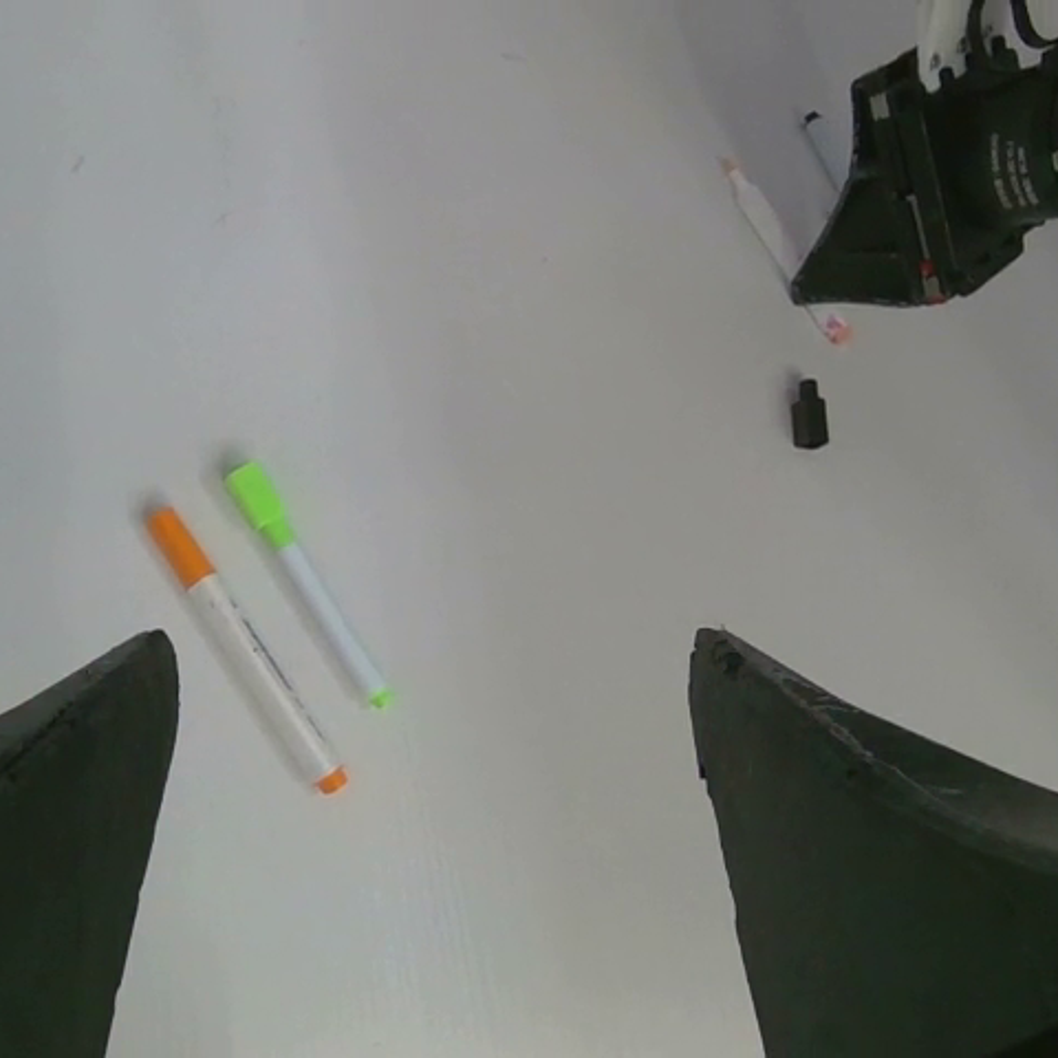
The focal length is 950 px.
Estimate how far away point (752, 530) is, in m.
0.441
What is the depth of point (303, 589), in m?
0.367
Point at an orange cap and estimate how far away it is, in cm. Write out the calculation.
Pixel: (168, 530)
Endpoints: (154, 511), (199, 579)
Size in pixels = √((199 - 154)² + (579 - 511)²) = 82 px
True size ≈ 3.1 cm
Depth = focal length · true size / size in pixels = 950 · 3.1 / 82 = 35.9 cm
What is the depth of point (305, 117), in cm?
42.5
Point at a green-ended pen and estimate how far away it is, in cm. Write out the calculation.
Pixel: (247, 483)
Endpoints: (238, 466), (382, 706)
Size in pixels = √((382 - 238)² + (706 - 466)²) = 280 px
True size ≈ 10.8 cm
Depth = focal length · true size / size in pixels = 950 · 10.8 / 280 = 36.6 cm
